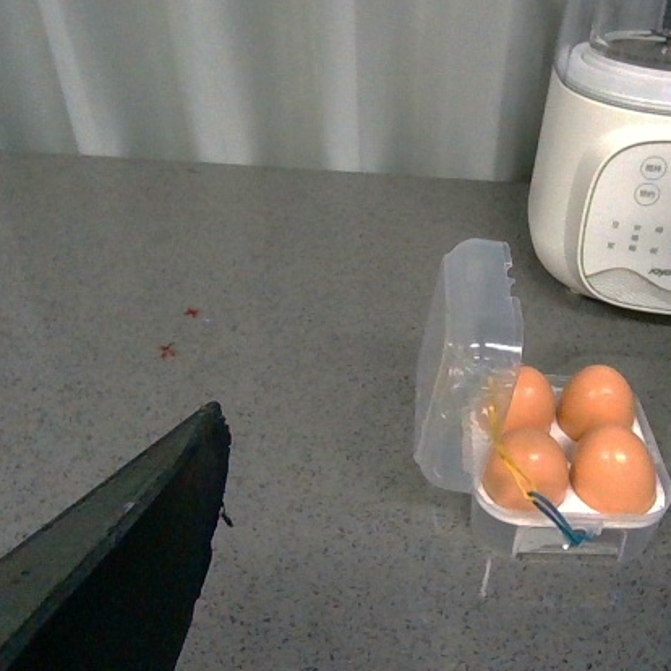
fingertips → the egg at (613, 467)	9.0 inches
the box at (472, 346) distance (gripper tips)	6.5 inches
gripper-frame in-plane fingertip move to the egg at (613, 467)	right 3.0 inches / down 6.2 inches
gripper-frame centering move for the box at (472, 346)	right 0.3 inches / down 3.3 inches
